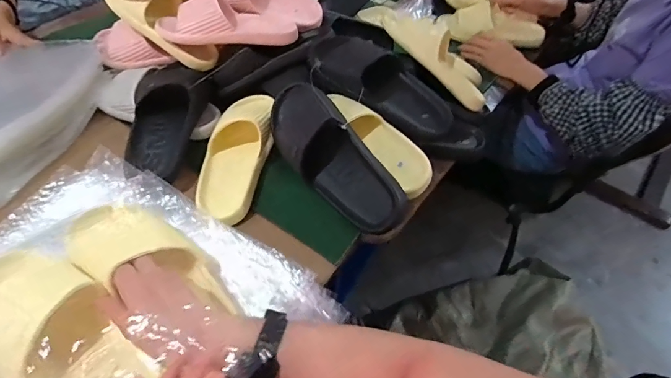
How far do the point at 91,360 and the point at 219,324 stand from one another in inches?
5.09

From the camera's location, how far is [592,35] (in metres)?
1.092

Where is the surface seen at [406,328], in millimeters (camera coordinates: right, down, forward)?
(198, 389, 1104)

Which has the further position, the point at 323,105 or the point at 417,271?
the point at 417,271

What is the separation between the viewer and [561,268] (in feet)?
5.013

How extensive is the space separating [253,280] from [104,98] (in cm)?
49.4

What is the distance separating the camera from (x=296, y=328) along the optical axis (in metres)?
0.382

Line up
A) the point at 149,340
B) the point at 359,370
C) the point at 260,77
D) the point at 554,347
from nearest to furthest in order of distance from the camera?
the point at 149,340 < the point at 359,370 < the point at 260,77 < the point at 554,347

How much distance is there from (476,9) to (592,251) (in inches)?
42.86

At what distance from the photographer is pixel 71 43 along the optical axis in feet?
2.554

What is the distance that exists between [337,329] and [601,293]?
1.461 metres

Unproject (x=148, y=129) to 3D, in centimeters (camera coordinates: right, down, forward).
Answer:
(-30.2, -9.6, 63.9)

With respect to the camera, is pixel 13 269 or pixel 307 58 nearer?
pixel 13 269

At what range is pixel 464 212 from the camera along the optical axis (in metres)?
1.394

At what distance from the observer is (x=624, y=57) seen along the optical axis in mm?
806

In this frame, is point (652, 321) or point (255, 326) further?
point (652, 321)

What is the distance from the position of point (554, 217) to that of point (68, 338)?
1.646m

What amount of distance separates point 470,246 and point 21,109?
52.07 inches

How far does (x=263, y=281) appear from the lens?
19.87 inches

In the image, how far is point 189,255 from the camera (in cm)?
46.8

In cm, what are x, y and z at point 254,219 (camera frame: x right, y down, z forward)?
(-12.7, 4.8, 61.7)

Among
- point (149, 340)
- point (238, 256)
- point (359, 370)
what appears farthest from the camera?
point (238, 256)

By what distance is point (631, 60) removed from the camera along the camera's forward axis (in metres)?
0.801
